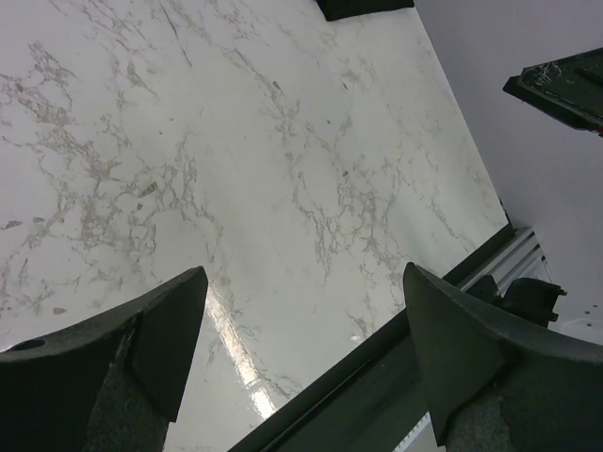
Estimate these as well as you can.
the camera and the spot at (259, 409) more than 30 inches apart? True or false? False.
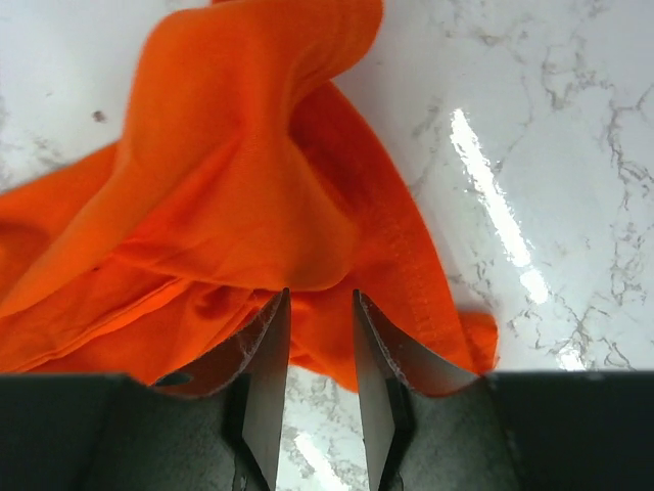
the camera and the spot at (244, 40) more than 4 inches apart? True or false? True.
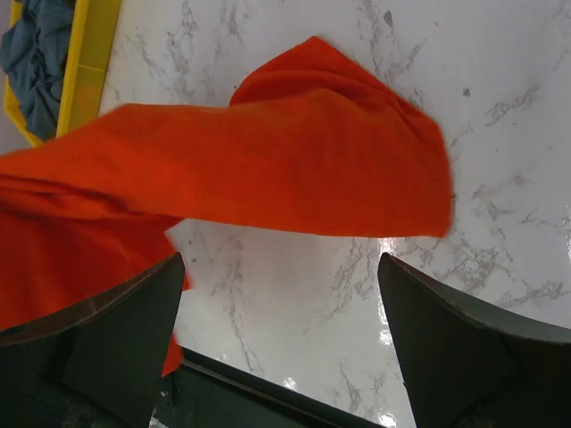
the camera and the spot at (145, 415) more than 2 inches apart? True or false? True.
